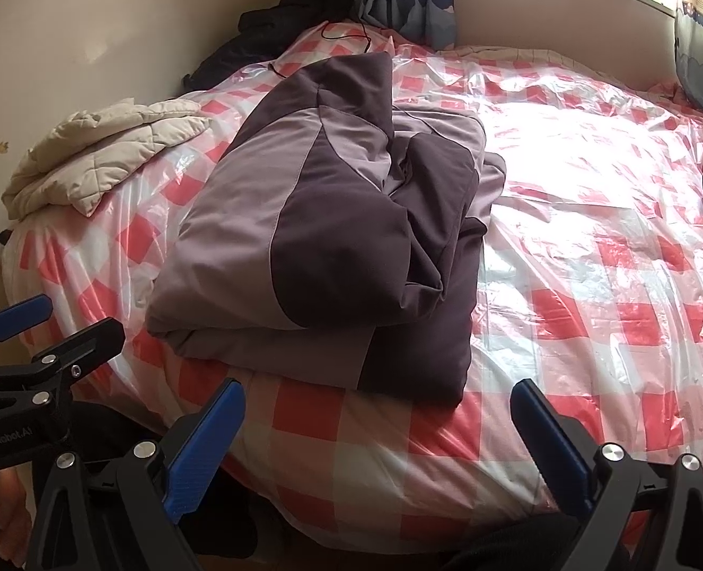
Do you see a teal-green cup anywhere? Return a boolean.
false
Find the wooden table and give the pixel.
I can't tell, because I don't see any wooden table.
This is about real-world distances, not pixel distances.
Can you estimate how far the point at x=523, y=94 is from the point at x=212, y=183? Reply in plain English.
The distance of the point at x=212, y=183 from the point at x=523, y=94 is about 29.4 inches.
